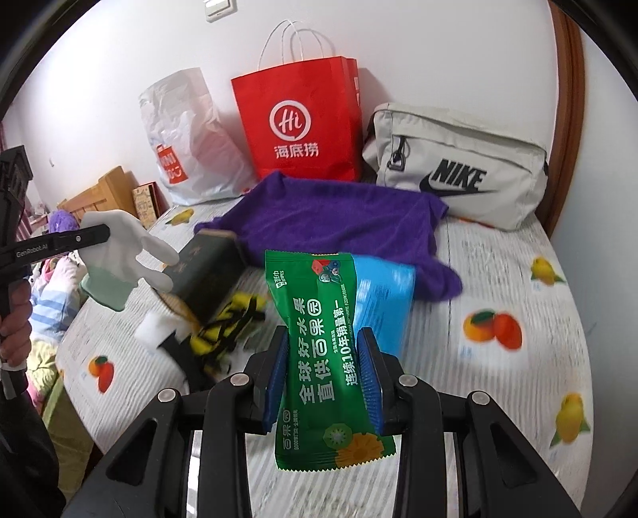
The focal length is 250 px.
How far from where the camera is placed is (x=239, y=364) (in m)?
0.224

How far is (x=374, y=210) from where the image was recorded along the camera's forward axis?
1.348 ft

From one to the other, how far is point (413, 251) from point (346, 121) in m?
0.267

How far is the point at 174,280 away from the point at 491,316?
15.29 inches

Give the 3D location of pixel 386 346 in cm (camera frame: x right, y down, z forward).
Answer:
(4.9, 6.0, 18.4)

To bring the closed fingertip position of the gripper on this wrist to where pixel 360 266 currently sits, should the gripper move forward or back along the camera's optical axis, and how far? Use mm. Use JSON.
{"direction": "forward", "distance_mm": 116}

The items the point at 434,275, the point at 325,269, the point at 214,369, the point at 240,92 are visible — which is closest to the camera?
the point at 325,269

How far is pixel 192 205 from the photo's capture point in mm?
541

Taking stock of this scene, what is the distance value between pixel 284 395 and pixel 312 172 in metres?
0.456

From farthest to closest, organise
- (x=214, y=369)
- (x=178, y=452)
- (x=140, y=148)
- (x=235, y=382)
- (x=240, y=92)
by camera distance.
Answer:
(x=140, y=148) → (x=240, y=92) → (x=214, y=369) → (x=235, y=382) → (x=178, y=452)

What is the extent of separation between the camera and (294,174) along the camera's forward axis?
489 millimetres

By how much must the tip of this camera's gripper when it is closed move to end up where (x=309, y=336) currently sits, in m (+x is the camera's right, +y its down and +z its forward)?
(-0.008, -0.005, -0.015)

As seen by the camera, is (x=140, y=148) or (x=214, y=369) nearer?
(x=214, y=369)

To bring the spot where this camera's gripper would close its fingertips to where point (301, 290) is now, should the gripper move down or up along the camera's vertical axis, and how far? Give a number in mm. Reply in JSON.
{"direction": "up", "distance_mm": 26}

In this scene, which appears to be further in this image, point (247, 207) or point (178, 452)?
point (247, 207)

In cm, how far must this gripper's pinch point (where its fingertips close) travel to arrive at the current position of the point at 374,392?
5.3

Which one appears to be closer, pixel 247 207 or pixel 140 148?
pixel 247 207

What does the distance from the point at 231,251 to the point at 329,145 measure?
274mm

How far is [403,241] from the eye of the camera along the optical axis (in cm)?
33.3

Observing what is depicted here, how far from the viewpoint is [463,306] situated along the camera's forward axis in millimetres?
260

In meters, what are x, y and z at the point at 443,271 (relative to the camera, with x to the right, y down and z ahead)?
(0.141, 0.001, 0.269)

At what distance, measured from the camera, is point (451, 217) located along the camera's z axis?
0.389m

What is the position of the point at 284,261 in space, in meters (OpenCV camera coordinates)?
(-0.023, -0.006, 0.141)

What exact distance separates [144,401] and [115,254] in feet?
0.588

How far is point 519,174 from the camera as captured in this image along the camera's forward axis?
0.966 ft

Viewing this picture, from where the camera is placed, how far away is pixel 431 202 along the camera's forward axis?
36.4 centimetres

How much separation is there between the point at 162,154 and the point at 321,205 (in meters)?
0.385
